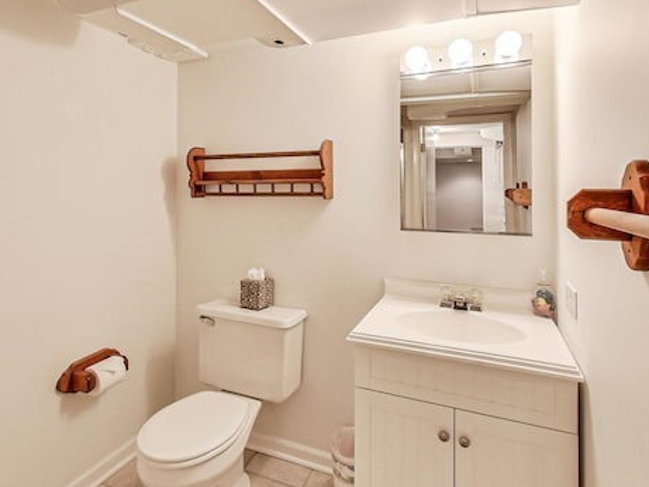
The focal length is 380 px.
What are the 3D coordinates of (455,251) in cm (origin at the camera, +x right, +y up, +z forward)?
(57, -3, 167)

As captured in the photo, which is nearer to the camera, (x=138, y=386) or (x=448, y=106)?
(x=448, y=106)

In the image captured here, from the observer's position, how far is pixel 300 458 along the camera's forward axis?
1.97 m

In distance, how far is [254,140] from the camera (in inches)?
80.1

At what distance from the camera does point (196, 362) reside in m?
2.22

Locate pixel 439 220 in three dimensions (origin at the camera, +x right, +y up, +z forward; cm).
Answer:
(51, 10, 169)

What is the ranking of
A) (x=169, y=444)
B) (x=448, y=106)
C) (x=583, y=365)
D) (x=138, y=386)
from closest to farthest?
(x=583, y=365), (x=169, y=444), (x=448, y=106), (x=138, y=386)

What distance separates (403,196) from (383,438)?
99cm

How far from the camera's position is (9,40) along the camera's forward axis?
4.66ft

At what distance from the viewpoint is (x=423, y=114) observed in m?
1.69

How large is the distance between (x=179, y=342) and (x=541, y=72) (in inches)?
89.0

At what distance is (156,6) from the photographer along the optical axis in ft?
4.33

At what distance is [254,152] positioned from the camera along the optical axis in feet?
6.68

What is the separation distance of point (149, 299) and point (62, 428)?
68cm

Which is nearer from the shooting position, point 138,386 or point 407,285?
point 407,285

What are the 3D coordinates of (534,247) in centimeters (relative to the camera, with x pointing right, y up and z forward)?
(84, -1, 155)

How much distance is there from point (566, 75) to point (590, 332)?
0.85 m

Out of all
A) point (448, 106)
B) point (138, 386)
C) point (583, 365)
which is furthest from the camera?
point (138, 386)

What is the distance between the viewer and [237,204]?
2.08 m

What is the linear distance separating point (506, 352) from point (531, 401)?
152 millimetres

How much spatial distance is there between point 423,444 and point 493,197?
3.28 feet

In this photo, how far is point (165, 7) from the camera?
4.35ft

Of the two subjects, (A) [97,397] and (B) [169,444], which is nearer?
(B) [169,444]
